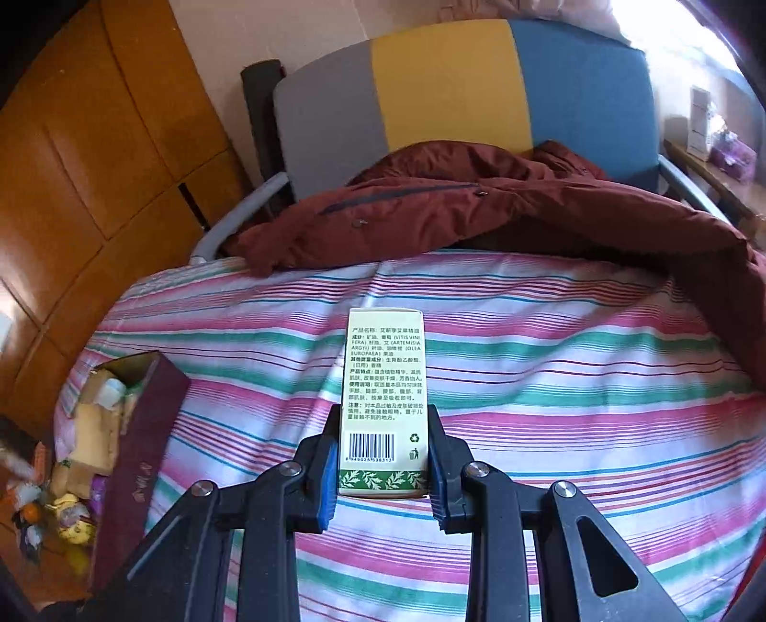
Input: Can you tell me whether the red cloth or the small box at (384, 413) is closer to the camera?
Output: The nearer one is the small box.
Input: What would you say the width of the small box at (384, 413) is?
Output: About 2.9 centimeters, judging by the image.
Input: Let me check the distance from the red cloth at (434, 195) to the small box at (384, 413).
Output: They're about 23.6 centimeters apart.
